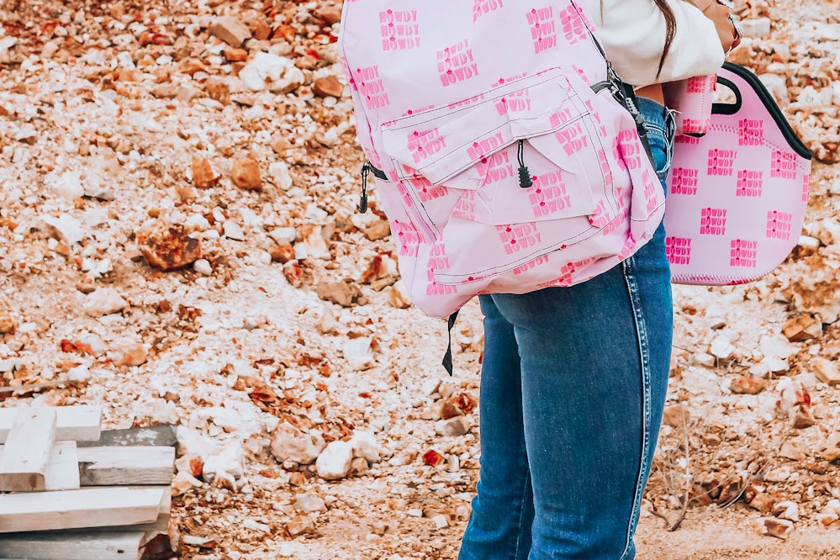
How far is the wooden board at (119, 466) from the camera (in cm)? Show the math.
Edges: (79, 466), (174, 463)
True span ≈ 26.4 cm
Apparent span = √((174 − 79)² + (466 − 463)²) = 95 px
Focal length ≈ 1230 px
Depth = focal length × true span ÷ apparent span = 1230 × 26.4 ÷ 95 = 341.8 cm
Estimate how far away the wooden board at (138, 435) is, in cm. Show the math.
Edges: (100, 434), (176, 435)
True span ≈ 22.3 cm
Apparent span = √((176 − 100)² + (435 − 434)²) = 76 px
Depth = focal length × true span ÷ apparent span = 1230 × 22.3 ÷ 76 = 360.9 cm
